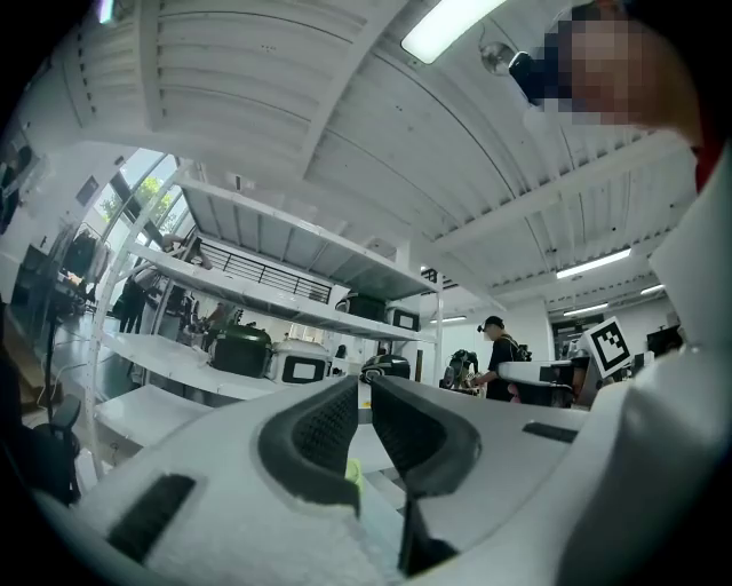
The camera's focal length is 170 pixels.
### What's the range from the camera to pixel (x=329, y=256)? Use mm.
Roughly 1168 mm.

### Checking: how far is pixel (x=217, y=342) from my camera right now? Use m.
Roughly 0.684 m.

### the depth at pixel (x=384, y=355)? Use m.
Roughly 1.319 m.

